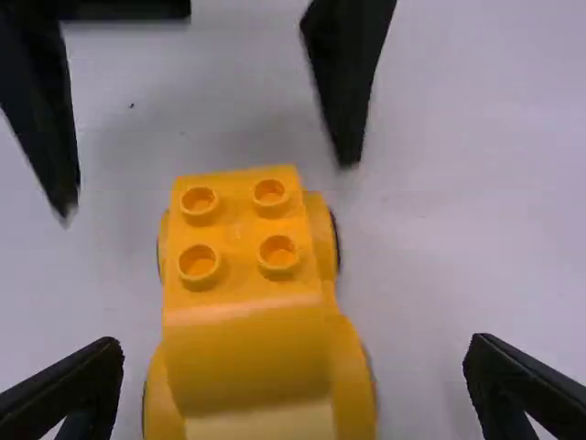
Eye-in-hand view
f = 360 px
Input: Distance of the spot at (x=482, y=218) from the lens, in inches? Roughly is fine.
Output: Somewhere near 6in.
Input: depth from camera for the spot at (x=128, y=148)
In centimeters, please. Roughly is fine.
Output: The camera is 18cm from the spot at (x=128, y=148).
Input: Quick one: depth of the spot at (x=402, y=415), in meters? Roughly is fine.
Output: 0.11m.
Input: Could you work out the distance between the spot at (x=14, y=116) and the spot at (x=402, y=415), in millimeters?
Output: Best guess: 139mm.
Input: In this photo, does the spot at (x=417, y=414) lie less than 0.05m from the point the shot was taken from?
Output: No
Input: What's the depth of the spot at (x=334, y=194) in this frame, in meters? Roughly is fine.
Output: 0.16m.
